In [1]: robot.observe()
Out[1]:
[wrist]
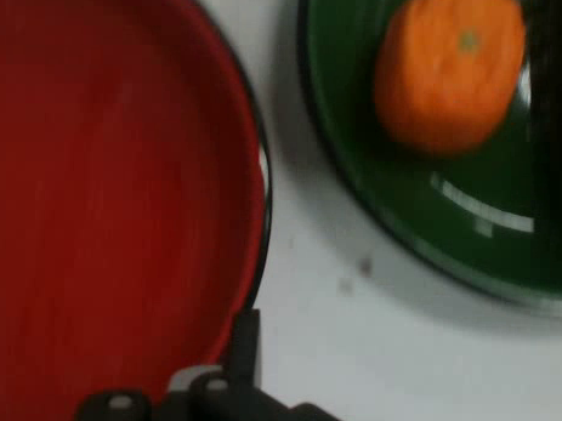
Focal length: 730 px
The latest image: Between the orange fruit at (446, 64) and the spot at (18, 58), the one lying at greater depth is the spot at (18, 58).
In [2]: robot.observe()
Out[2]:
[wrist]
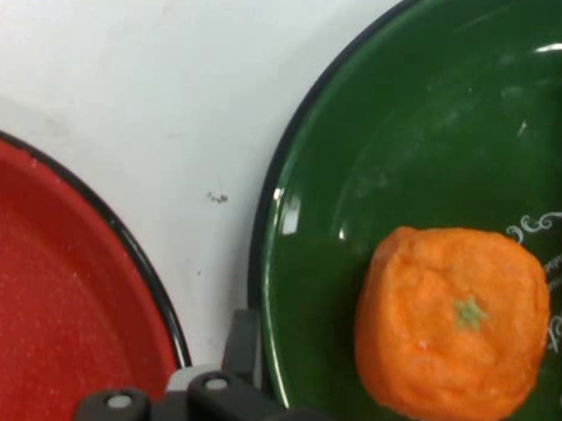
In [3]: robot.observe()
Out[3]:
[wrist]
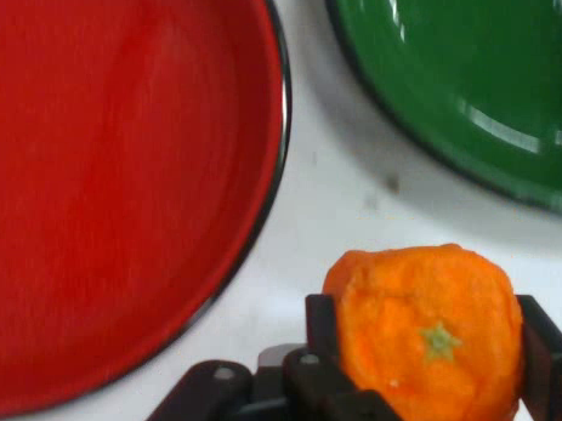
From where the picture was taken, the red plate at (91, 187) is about 30.6 cm away.
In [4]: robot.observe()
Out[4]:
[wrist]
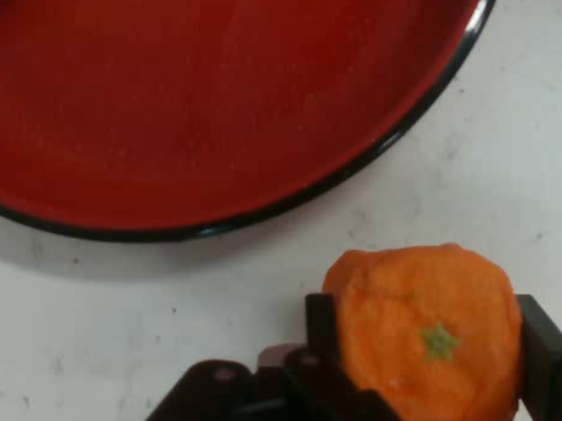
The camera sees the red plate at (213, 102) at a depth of 26.5 cm.
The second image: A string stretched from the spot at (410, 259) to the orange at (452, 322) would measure 2.1 cm.
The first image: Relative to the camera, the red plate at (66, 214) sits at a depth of 31.8 cm.
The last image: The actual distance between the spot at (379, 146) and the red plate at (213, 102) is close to 7.0 cm.
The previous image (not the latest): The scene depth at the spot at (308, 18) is 30.8 cm.
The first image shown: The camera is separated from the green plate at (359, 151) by 30.5 cm.
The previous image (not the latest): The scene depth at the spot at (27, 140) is 31.2 cm.
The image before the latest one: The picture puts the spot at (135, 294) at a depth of 29.6 cm.
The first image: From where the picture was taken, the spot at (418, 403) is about 30.8 cm away.
